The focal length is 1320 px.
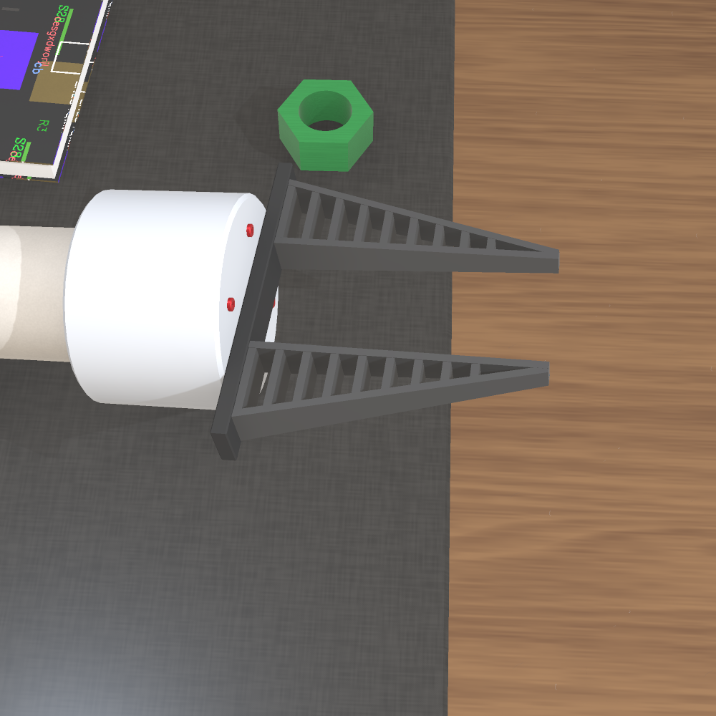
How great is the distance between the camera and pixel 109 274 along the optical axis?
18.16 inches

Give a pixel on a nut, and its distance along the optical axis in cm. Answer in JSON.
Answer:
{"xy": [321, 107], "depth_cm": 62.9}

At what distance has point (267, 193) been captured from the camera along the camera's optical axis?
0.613 meters

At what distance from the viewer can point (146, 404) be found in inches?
19.35

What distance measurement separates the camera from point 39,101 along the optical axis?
0.625 m

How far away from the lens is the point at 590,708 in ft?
3.770

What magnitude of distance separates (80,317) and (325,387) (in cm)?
9.0

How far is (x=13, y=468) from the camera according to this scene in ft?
1.766

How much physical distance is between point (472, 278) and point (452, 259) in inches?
35.66

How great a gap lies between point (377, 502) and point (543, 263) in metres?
0.119

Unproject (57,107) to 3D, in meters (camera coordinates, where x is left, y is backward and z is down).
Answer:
(0.141, -0.624, -0.118)

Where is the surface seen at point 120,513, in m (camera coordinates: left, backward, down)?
(0.095, -0.528, 0.062)

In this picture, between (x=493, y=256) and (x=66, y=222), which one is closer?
(x=493, y=256)

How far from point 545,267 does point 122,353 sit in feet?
0.512

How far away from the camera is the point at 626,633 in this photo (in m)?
1.185

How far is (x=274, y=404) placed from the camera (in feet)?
1.495

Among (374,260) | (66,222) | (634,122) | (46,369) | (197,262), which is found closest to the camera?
(197,262)

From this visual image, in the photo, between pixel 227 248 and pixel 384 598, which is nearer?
pixel 227 248
